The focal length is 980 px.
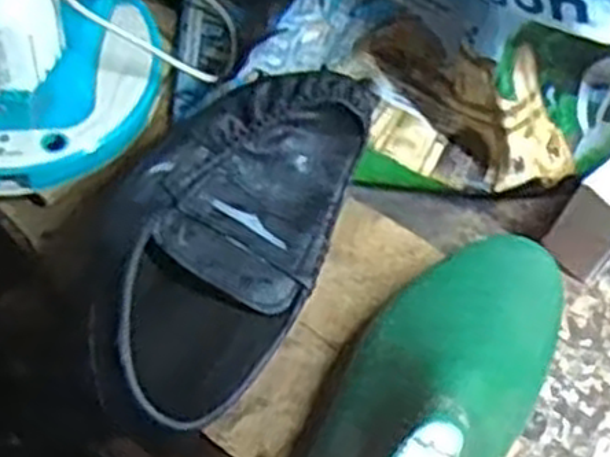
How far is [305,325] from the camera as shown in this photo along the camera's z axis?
53.9 centimetres

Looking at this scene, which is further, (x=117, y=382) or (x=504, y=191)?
(x=504, y=191)

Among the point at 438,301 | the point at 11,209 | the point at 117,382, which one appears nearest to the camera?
the point at 117,382

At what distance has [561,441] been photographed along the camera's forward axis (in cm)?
51.5

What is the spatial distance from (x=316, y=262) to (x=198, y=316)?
72 mm

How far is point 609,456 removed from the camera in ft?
1.68

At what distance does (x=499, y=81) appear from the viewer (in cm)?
53.5

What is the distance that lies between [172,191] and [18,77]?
0.10 metres

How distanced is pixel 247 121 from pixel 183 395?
16.3cm

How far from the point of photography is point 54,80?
0.56 meters

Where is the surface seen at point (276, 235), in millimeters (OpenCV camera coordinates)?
(-16, 4, 549)

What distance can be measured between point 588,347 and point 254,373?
0.19 meters

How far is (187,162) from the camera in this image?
1.750 ft

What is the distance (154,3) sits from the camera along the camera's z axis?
0.64 meters

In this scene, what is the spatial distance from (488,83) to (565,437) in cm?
19.4

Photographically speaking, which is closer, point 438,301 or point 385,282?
point 438,301

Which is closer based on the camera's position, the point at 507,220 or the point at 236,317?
the point at 236,317

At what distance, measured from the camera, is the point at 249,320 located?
0.53 m

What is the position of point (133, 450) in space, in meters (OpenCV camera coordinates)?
(-0.094, 0.122, 0.538)

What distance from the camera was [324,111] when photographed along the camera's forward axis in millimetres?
558

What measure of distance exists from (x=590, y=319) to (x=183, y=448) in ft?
0.79

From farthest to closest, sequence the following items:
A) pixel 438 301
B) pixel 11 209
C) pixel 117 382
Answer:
pixel 11 209
pixel 438 301
pixel 117 382

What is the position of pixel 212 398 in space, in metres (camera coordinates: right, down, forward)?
(-0.046, 0.084, 0.484)
